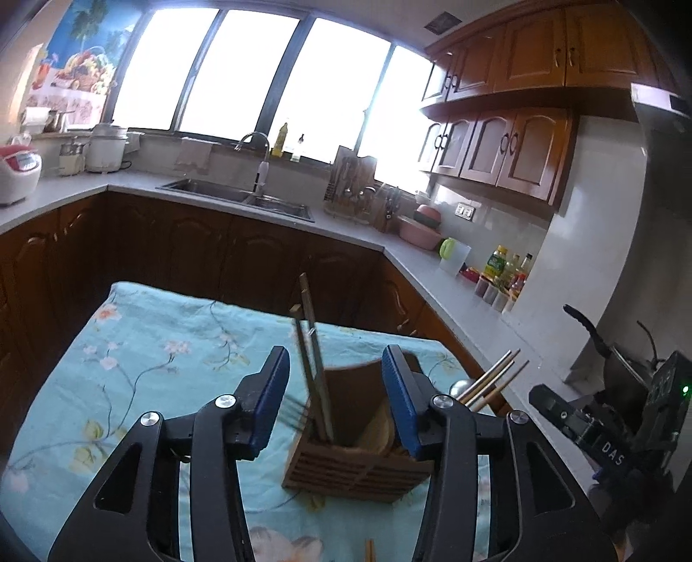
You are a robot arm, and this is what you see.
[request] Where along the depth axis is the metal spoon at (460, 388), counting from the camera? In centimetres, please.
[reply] Relative to the camera, the metal spoon at (460, 388) sits at a depth of 24.5 cm.
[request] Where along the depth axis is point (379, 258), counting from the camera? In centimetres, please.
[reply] Relative to the camera, point (379, 258) sits at a depth of 127.5 cm.
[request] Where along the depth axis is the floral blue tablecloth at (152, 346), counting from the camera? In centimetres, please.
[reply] Relative to the camera, the floral blue tablecloth at (152, 346) sits at a depth of 34.0 cm.
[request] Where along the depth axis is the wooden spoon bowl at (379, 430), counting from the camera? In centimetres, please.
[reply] Relative to the camera, the wooden spoon bowl at (379, 430) sits at a depth of 21.7 cm.
